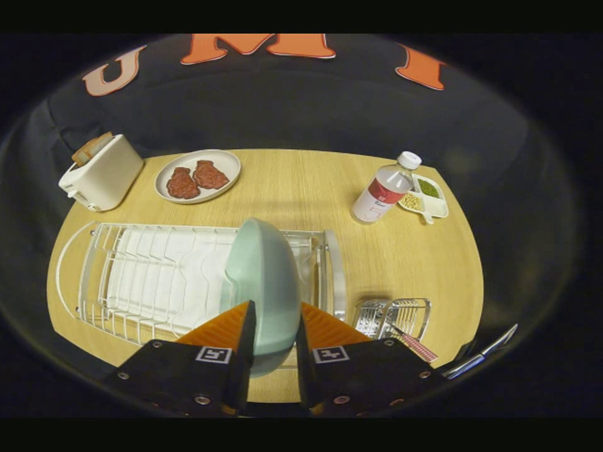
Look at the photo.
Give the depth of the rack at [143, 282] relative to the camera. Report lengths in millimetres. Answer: 276 millimetres
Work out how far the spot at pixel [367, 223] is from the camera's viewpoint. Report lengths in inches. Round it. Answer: 15 inches
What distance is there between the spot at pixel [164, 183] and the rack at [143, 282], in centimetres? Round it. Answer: 26 centimetres
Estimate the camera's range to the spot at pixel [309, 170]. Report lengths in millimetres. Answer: 451 millimetres
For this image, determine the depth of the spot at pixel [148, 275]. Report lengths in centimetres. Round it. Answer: 28 centimetres
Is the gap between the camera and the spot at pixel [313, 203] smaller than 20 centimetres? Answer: No
